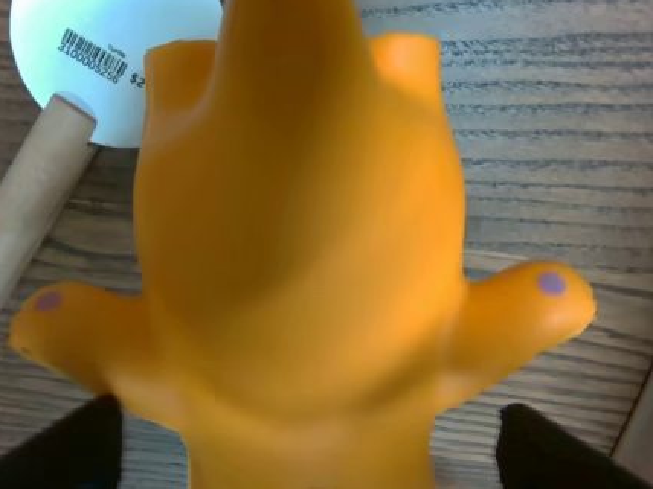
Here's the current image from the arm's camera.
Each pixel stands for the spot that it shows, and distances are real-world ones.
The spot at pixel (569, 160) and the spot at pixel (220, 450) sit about 4.6 inches from each other.
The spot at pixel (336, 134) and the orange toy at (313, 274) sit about 0.8 inches from each other.
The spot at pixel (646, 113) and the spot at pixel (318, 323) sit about 4.6 inches from each other.
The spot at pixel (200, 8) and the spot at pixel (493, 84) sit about 3.0 inches from each other.
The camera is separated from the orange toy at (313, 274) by 2.8 inches.
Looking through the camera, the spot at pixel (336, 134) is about 2.6 inches away.
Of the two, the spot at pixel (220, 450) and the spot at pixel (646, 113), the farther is the spot at pixel (646, 113).
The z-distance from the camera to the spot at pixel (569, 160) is 5.4 inches.
